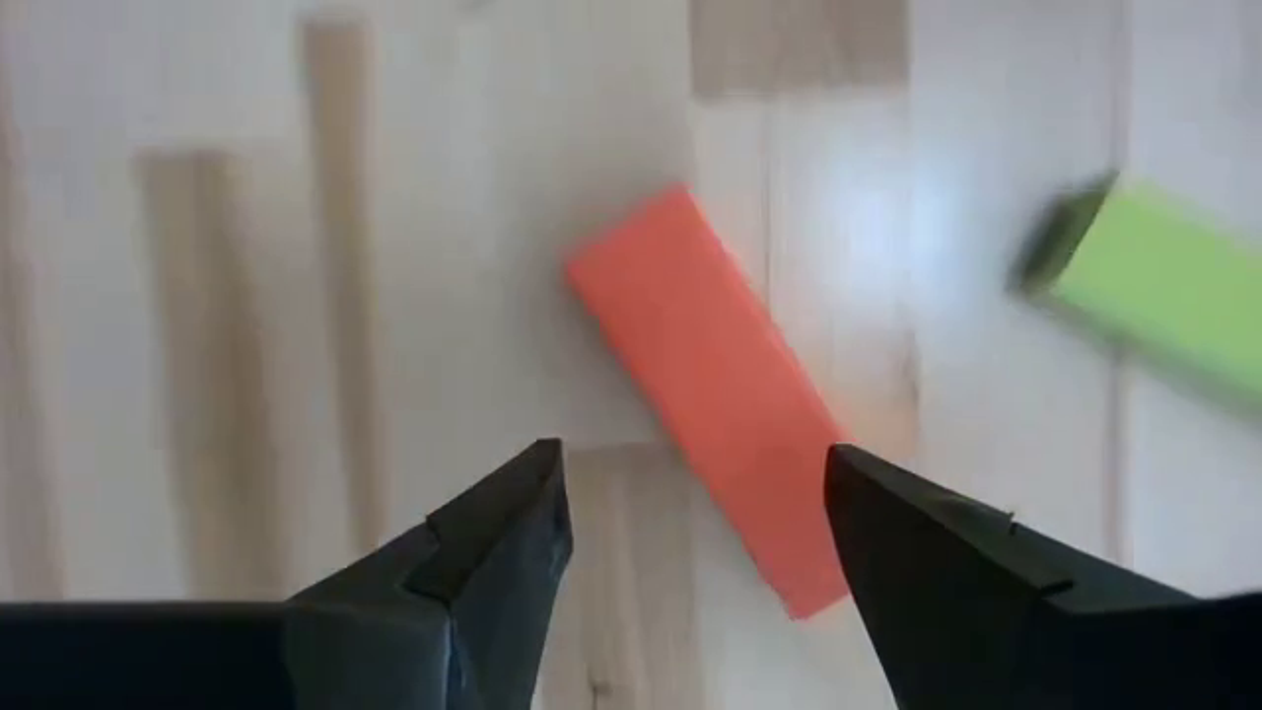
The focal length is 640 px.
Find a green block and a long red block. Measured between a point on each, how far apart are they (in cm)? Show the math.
Green block: pixel (1136, 263), depth ≈ 12.1 cm
Long red block: pixel (659, 284), depth ≈ 12.7 cm
Gap in the image plane ≈ 9.1 cm
Depth gap = 12.7 - 12.1 = 0.6 cm
Straight-line distance = √(gap in the image plane² + depth gap²) = √(9.1² + 0.6²) = 9.1 cm
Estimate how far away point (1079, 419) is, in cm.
13.7
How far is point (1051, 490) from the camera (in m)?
0.138
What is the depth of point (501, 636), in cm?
7.3
